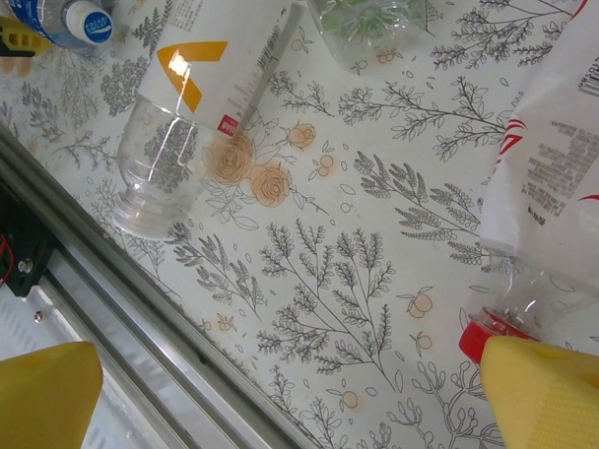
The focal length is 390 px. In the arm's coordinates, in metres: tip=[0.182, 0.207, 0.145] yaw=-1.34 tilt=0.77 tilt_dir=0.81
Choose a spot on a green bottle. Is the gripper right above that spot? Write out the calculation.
Green bottle: pixel (367, 10)
Going straight down, the gripper lands at: (402, 314)
Error right in the image: about 0.003 m
Error up in the image: about 0.152 m
Image right, in the arm's axes = (cos(yaw), sin(yaw)) = (cos(-1.34), sin(-1.34)) = (0.229, -0.973)
Image up, in the arm's axes = (-sin(yaw), cos(yaw)) = (0.973, 0.229)
Move = error right * image right + error up * image up = 0.003 * (0.229, -0.973) + 0.152 * (0.973, 0.229) = (0.149, 0.032) m
Goal = tip + move = (0.182, 0.207) + (0.149, 0.032) = (0.331, 0.239) m
Length of the move = sqrt(0.149^2 + 0.032^2) = 0.152 m
Lined up (within 0.02 m)? 0.152 >= 0.02, so no
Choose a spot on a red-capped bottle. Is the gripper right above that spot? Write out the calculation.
Red-capped bottle: pixel (545, 183)
Going straight down, the gripper lands at: (402, 314)
Error right in the image: about 0.070 m
Error up in the image: about 0.058 m
Image right, in the arm's axes = (cos(yaw), sin(yaw)) = (cos(-1.34), sin(-1.34)) = (0.229, -0.973)
Image up, in the arm's axes = (-sin(yaw), cos(yaw)) = (0.973, 0.229)
Move = error right * image right + error up * image up = 0.070 * (0.229, -0.973) + 0.058 * (0.973, 0.229) = (0.072, -0.055) m
Goal = tip + move = (0.182, 0.207) + (0.072, -0.055) = (0.254, 0.152) m
Length of the move = sqrt(0.072^2 + (-0.055)^2) = 0.091 m
Lined up (within 0.02 m)? 0.091 >= 0.02, so no
